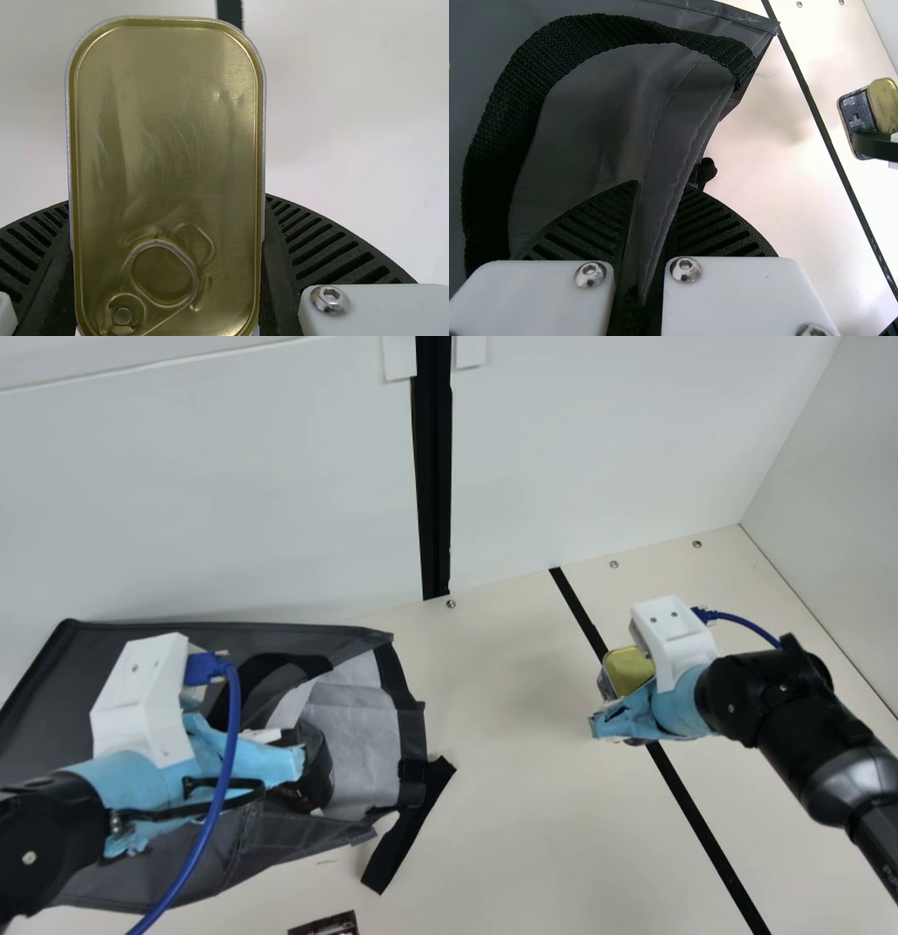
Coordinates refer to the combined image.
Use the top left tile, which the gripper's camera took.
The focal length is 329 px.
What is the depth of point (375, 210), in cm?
24.1
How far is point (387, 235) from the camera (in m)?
0.242
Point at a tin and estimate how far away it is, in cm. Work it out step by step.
Location: (167, 139)
Endpoints: (70, 191), (264, 189)
Size in pixels = sqrt((264 - 70)^2 + (191 - 189)^2) = 194 px
Real size: about 5.3 cm
Depth = focal length * real size / size in pixels = 329 * 5.3 / 194 = 9.0 cm
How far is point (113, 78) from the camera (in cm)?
8.6
